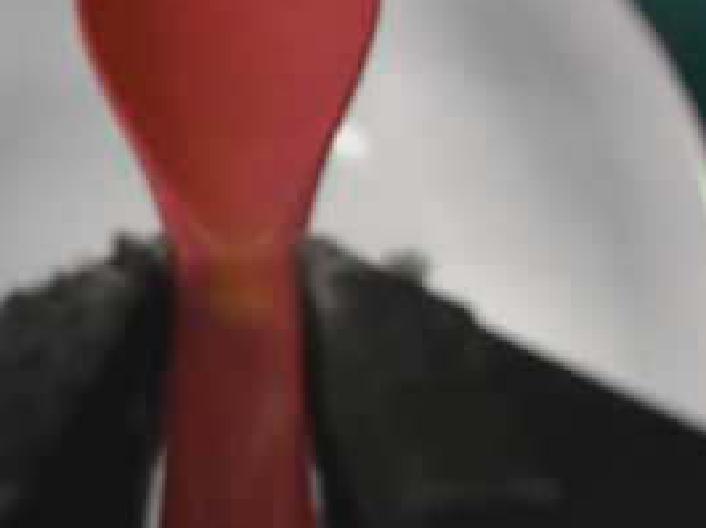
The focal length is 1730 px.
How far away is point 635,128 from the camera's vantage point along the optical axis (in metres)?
0.24

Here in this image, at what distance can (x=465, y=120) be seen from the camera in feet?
0.91

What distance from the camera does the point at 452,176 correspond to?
28.3 centimetres

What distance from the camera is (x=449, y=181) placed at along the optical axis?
28.3cm

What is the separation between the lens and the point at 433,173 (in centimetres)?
28.5

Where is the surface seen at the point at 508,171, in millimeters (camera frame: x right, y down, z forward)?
(24, -15, 274)

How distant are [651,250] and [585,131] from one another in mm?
21

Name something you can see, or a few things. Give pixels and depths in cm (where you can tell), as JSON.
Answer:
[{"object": "glossy pink-red spoon", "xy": [229, 67]}, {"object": "white bowl", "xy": [542, 176], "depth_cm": 26.7}]

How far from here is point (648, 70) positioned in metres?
0.24

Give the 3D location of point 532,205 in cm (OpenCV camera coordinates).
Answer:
(2.8, -0.9, 27.1)

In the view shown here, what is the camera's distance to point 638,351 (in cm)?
24.8

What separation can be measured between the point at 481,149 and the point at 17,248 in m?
0.08

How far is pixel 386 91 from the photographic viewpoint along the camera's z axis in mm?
284
